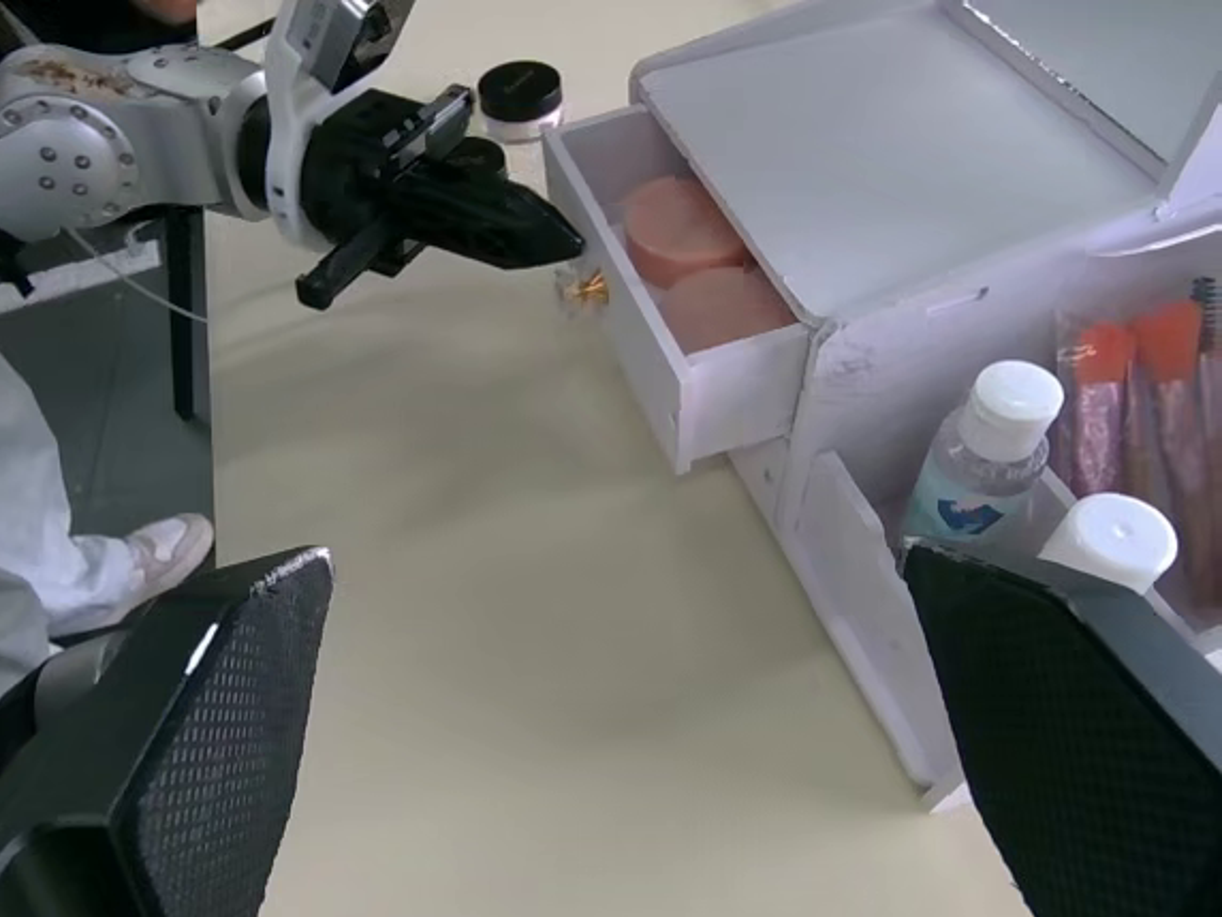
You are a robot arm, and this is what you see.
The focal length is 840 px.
**Question:** The white cap near (1015, 400) — real length in cm? Digits only.
**Answer:** 3.2

